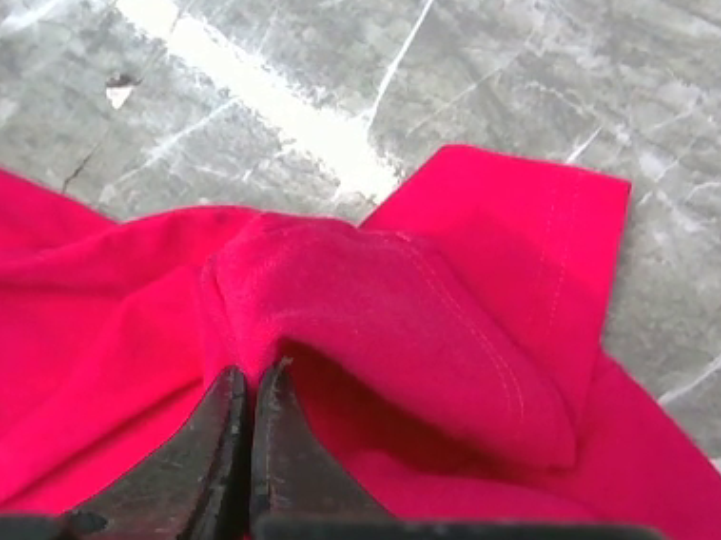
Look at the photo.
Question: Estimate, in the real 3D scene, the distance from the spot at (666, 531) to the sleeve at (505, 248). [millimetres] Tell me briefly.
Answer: A string stretched from the spot at (666, 531) to the sleeve at (505, 248) would measure 97 millimeters.

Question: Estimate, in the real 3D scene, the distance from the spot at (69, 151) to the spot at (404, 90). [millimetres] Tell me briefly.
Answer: A string stretched from the spot at (69, 151) to the spot at (404, 90) would measure 123 millimeters.

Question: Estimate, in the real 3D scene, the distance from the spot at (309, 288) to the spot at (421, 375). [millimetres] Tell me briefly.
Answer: A string stretched from the spot at (309, 288) to the spot at (421, 375) would measure 43 millimeters.

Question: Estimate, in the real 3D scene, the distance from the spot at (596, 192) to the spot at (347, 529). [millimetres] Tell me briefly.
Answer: A string stretched from the spot at (596, 192) to the spot at (347, 529) would measure 221 millimeters.

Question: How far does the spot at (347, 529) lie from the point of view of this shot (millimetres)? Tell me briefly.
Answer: The spot at (347, 529) has a depth from the camera of 34 millimeters.

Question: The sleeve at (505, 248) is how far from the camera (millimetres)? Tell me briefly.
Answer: Looking through the camera, the sleeve at (505, 248) is about 242 millimeters away.

